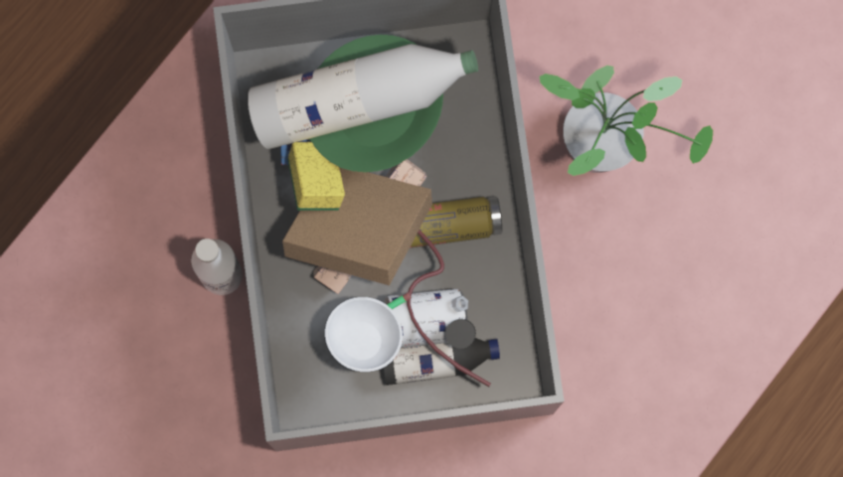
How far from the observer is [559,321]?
3.095 m

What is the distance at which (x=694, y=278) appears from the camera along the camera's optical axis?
3.106m

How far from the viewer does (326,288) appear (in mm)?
3097

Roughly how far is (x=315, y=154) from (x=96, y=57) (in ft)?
3.591

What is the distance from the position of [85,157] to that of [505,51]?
0.647m

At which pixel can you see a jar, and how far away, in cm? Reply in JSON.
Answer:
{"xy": [461, 221], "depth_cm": 305.4}

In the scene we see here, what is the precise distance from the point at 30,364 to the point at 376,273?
1.804 ft

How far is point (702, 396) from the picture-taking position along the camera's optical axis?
307.8 centimetres

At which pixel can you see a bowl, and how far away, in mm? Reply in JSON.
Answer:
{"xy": [364, 334], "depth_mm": 2961}

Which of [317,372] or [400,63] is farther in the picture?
[317,372]

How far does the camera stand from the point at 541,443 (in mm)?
3066

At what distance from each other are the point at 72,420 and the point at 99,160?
0.382 m

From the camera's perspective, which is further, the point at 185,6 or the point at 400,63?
the point at 185,6

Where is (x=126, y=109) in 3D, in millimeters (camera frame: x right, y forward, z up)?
(-432, 3141, 189)

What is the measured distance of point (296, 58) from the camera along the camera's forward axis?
315.2 centimetres

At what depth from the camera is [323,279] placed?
3.050m

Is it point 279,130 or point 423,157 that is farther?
point 423,157

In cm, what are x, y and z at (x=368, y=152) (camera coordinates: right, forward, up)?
(-7.3, 295.4, 11.9)

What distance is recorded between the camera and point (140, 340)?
308.6 cm
